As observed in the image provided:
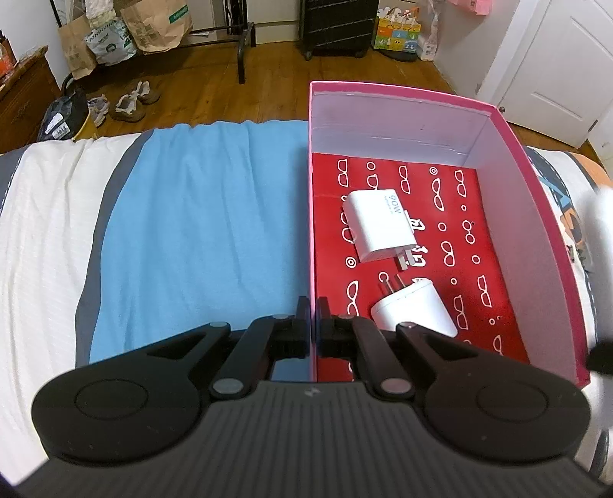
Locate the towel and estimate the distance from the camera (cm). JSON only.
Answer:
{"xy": [199, 230], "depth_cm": 28.2}

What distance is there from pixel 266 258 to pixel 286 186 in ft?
0.289

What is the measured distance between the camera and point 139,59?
3.972ft

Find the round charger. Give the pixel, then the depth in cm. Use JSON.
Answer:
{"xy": [416, 310], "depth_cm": 21.0}

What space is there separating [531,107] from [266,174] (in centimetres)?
151.8

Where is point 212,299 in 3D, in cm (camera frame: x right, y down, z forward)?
(-8.9, 5.6, 24.9)

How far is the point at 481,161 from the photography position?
0.921ft

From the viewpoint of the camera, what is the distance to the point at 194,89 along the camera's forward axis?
1.063 m

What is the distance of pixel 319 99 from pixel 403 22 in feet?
4.831

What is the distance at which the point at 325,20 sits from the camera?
40.84 inches

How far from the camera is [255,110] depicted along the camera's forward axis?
100.3cm

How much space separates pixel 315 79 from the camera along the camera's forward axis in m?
1.132

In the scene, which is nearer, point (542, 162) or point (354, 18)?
point (542, 162)

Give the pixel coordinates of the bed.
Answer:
[46, 230]

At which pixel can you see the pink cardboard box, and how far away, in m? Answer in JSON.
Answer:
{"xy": [552, 245], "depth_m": 0.177}

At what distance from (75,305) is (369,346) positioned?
1.044 feet

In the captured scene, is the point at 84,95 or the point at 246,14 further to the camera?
the point at 246,14

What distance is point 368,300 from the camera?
0.226m

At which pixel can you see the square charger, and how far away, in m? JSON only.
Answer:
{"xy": [377, 226], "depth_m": 0.235}

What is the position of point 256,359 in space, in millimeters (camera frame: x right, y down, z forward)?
(-14, 32, 70)

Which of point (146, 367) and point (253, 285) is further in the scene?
point (253, 285)

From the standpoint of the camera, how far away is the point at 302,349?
3.80 inches
